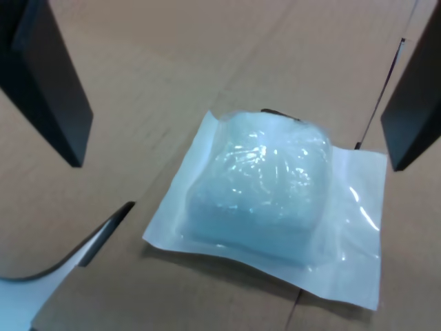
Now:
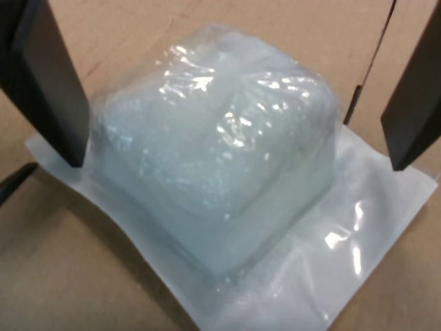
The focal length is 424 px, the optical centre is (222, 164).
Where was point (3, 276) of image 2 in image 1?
[121, 278]
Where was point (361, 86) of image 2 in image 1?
[360, 143]
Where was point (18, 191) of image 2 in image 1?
[124, 221]
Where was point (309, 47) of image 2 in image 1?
[321, 111]
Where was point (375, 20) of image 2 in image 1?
[374, 87]
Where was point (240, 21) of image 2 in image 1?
[270, 90]
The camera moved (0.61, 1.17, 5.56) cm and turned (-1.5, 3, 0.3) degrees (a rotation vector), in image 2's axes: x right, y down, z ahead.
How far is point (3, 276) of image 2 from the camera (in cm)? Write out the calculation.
Match in image 1: (121, 278)
Lens distortion: small
Corrected for the turn = (121, 278) rotated by (1.5, -3, -0.3) degrees = (99, 268)
Shift in x = 99 − 3 = 96 px
Pixels from centre = 99 − 222 = -123 px
Depth = (focal length × move right − pixels from centre × move ahead) / shift = (424 × 0.61 − (-123) × 5.56) / 96 = (258.64 − (-683.88)) / 96 = 942.52 / 96 = 9.8 cm
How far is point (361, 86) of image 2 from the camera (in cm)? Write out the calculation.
Match in image 1: (360, 143)
Lens distortion: small
Corrected for the turn = (360, 143) rotated by (1.5, -3, -0.3) degrees = (336, 132)
Shift in y = 132 − 86 = 46 px
Pixels from centre = 132 − 164 = -32 px
Depth = (focal length × move down − pixels from centre × move ahead) / shift = (424 × 1.17 − (-32) × 5.56) / 46 = (496.08 − (-177.92)) / 46 = 674 / 46 = 14.7 cm
